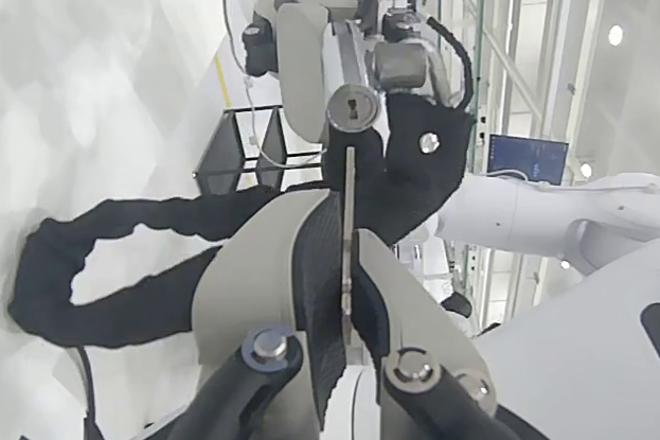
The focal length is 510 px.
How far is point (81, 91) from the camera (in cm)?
32.0
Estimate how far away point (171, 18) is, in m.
0.477
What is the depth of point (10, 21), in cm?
25.7
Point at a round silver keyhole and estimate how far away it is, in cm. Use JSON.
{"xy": [350, 106], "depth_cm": 16.4}
